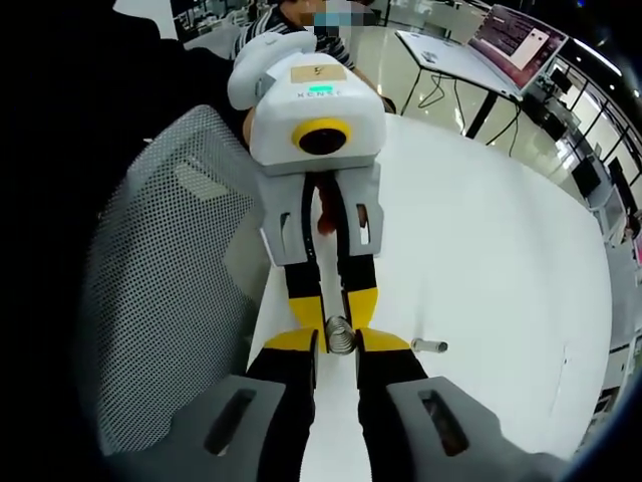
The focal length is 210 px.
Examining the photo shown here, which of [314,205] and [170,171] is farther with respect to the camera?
[314,205]

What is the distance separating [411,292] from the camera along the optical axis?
0.232 meters

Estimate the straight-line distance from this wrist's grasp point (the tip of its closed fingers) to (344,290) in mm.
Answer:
32

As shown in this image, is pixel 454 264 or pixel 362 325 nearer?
pixel 362 325

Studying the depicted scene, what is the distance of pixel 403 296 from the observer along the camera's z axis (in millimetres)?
230

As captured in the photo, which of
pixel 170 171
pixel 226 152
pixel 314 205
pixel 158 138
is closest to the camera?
pixel 158 138

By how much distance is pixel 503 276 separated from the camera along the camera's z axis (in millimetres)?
238

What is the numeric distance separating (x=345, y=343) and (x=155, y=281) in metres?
0.164

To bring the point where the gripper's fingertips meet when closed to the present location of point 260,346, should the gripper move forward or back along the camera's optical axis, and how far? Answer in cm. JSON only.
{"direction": "forward", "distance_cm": 8.1}

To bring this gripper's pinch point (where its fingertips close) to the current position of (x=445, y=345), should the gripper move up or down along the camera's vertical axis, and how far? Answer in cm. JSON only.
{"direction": "down", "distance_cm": 3.5}

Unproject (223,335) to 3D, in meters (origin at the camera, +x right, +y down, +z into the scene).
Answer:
(-0.122, 0.113, 0.206)

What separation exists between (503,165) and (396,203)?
335 millimetres

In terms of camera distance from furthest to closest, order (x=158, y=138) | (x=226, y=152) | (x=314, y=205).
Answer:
1. (x=314, y=205)
2. (x=226, y=152)
3. (x=158, y=138)

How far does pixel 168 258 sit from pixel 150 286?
0.101 feet

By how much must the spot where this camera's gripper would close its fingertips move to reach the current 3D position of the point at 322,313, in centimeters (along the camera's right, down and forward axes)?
(-0.8, -1.0, 1.5)

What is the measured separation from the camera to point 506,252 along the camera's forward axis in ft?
0.836

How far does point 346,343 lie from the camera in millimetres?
108

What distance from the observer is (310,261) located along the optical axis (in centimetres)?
14.2

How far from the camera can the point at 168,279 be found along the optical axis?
0.487 feet

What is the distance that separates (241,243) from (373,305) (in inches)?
6.51

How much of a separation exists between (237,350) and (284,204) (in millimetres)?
203

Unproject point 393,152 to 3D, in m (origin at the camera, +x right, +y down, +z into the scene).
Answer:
(0.112, -0.148, 0.331)

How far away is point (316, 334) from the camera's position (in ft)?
0.351

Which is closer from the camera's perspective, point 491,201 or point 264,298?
point 264,298

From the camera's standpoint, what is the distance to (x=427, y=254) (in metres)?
0.253

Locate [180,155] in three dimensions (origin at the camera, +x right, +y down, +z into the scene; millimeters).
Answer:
(-129, -73, 142)

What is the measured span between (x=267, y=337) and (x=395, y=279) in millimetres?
162
